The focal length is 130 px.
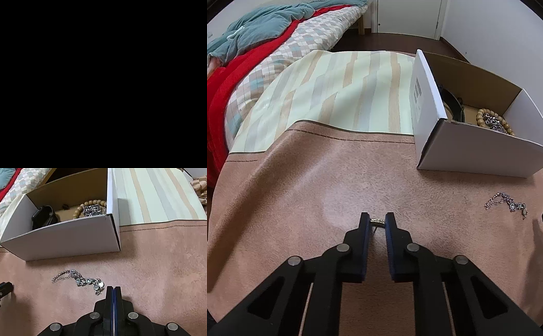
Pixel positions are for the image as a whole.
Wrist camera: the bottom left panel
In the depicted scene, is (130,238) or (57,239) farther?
(130,238)

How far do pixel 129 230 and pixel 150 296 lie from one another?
98 millimetres

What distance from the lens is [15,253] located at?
6.97 inches

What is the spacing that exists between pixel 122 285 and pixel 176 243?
0.307 feet

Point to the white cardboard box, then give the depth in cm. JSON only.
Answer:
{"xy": [73, 238], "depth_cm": 14.3}

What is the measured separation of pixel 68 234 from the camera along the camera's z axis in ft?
0.445

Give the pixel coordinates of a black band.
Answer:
(43, 217)

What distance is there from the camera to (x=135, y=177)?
0.802 feet

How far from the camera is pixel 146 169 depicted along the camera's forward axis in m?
0.250

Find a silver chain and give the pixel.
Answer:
[81,280]

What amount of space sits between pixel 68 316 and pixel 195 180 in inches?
29.12

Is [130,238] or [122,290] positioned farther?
[130,238]

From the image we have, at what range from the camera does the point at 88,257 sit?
0.176 meters

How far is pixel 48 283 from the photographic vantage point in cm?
17.2

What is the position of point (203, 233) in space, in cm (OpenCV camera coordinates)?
(15.2, -3.1, 14.9)

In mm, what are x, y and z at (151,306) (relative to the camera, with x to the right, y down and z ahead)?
(53, 61, 126)

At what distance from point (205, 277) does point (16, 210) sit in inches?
12.38

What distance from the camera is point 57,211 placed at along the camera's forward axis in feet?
0.802

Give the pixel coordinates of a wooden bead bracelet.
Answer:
[86, 203]

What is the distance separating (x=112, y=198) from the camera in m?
0.121

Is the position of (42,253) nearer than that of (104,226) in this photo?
No
